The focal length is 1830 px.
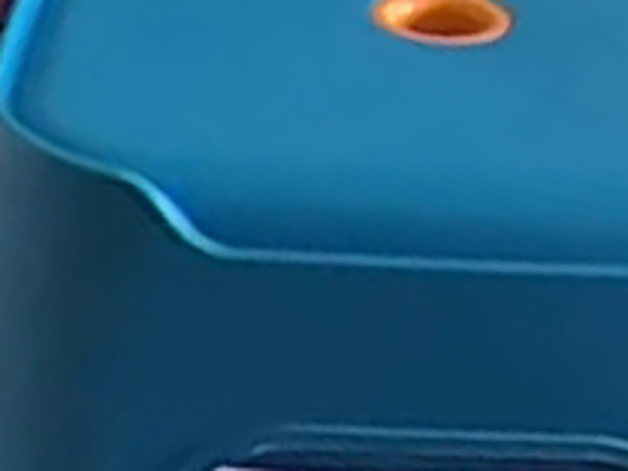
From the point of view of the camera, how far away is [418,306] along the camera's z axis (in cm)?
51.9

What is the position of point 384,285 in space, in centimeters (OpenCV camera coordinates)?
(2.0, 1.4, 51.5)

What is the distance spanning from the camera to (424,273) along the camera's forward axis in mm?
513

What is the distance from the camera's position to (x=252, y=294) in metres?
0.518

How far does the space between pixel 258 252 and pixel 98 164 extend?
0.050 meters

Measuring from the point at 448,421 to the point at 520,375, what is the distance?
0.026m

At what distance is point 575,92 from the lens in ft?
1.996

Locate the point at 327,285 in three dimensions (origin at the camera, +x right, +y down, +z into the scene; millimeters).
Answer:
(4, 14, 516)

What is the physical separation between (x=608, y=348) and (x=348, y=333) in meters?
0.075

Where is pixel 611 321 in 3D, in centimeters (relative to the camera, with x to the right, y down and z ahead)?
(8.5, 2.5, 52.0)

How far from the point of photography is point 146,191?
1.661ft

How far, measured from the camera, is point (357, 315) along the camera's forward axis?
0.520 metres

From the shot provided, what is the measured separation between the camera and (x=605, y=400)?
1.759 ft

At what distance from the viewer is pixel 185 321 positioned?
0.524 m

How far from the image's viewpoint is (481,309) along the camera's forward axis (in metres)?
0.518

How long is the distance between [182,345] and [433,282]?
2.93 inches
